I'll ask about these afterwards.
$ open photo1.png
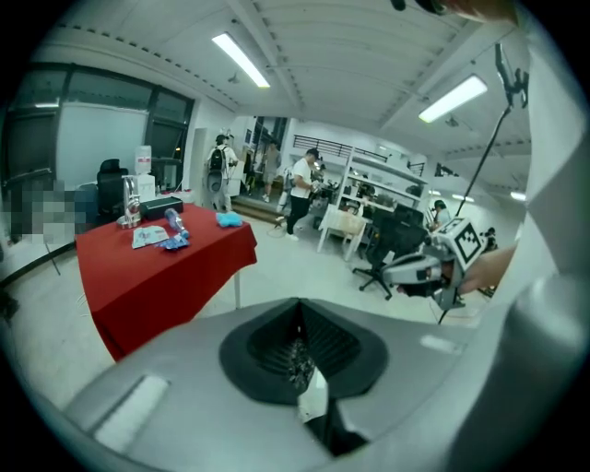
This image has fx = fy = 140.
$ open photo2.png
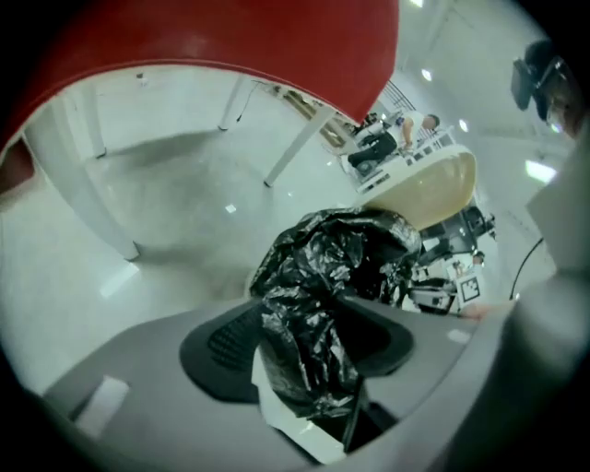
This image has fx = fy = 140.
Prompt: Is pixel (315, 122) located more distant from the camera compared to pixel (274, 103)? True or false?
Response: false

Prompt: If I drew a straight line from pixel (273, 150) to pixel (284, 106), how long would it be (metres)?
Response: Somewhere around 1.74 m.

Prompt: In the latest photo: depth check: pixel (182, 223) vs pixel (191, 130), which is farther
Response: Pixel (191, 130).

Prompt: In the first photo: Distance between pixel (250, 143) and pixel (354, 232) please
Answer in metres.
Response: Looks like 4.70 m.

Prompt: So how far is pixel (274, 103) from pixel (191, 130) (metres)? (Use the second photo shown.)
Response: Roughly 1.74 m.

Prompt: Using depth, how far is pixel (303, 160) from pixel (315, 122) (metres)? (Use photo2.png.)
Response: 0.77 m

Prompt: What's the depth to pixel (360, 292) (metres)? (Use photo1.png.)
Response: Estimated at 1.62 m.

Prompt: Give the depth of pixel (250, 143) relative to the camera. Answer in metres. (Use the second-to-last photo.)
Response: About 4.44 m.

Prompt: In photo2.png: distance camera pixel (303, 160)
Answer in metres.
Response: The depth is 1.21 m.

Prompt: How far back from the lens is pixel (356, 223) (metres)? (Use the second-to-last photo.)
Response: Around 2.11 m.

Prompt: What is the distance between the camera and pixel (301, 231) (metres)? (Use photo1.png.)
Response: Approximately 3.15 m.

